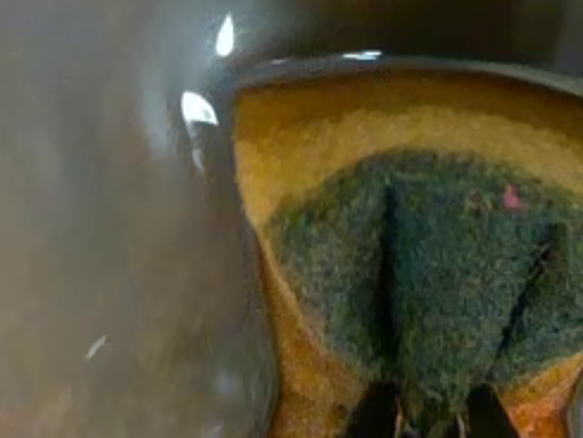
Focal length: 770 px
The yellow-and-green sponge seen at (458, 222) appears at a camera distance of 9cm.
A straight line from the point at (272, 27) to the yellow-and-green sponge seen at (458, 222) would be 3cm long.
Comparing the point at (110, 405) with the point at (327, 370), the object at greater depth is the point at (110, 405).
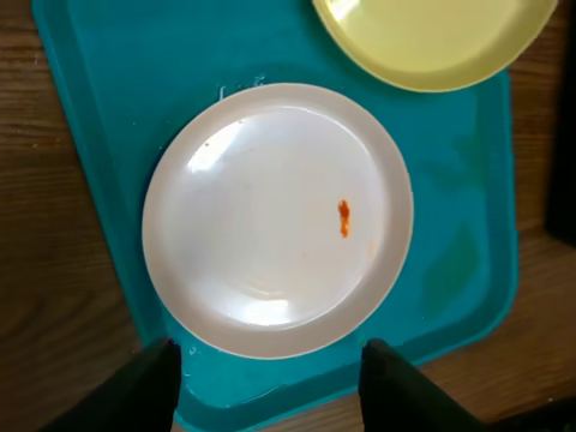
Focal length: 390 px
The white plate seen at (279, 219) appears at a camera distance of 27cm.
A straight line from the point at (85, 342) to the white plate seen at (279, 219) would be 15cm long.
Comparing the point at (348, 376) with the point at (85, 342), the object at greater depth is the point at (348, 376).
